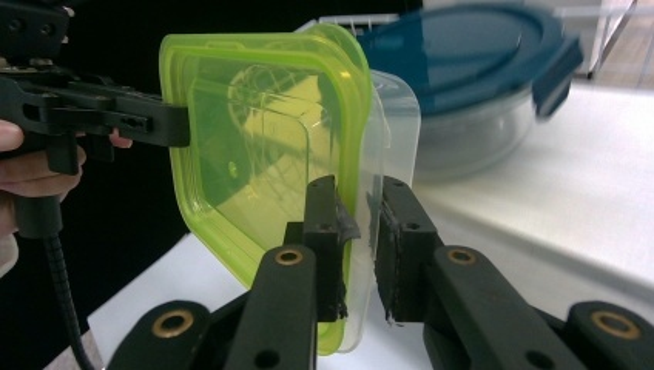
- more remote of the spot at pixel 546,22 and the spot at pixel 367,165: the spot at pixel 546,22
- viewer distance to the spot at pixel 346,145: 93 mm
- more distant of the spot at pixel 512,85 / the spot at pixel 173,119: the spot at pixel 173,119
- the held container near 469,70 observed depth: 188 mm
